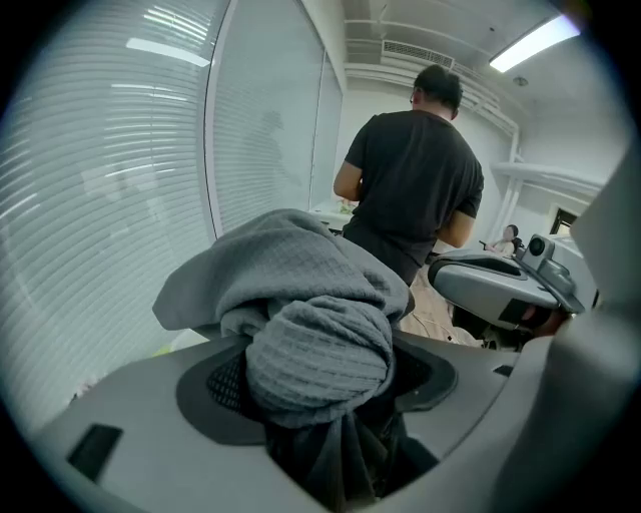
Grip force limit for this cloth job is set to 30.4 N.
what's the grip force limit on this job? The grip force limit is 30.4 N.
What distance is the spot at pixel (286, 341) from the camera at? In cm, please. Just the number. 5.7
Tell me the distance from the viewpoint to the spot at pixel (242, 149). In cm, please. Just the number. 50.7
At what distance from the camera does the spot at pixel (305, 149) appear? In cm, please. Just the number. 107.7
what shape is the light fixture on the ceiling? It's a long, straight rectangular bar.
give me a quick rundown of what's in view A bunched grey cloth is at the gripper in the foreground, with a person in a dark T-shirt standing behind it, facing away. There are glass panels with white blinds on the left, and a pale grey machine-like unit on the right. The room is white, with pipes up near the ceiling and a bright light.
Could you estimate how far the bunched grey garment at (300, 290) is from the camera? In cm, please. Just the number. 6.6
